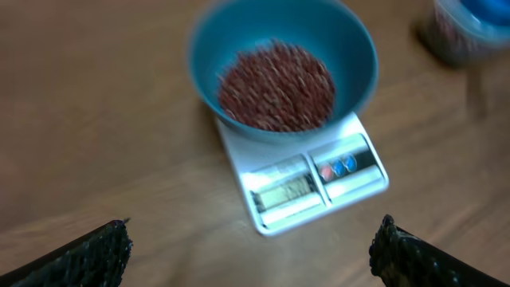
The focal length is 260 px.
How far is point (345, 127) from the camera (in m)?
0.291
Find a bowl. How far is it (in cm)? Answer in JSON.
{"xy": [315, 24], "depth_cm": 27.5}
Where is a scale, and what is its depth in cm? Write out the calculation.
Position in the image: (305, 178)
Edge pixels: (237, 180), (365, 131)
Span in pixels = √((365 - 237)² + (180 - 131)²) = 137 px
Real span ≈ 15.3 cm
Depth = focal length × real span / span in pixels = 260 × 15.3 / 137 = 29.0 cm
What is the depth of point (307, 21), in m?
0.277
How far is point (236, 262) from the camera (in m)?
0.254
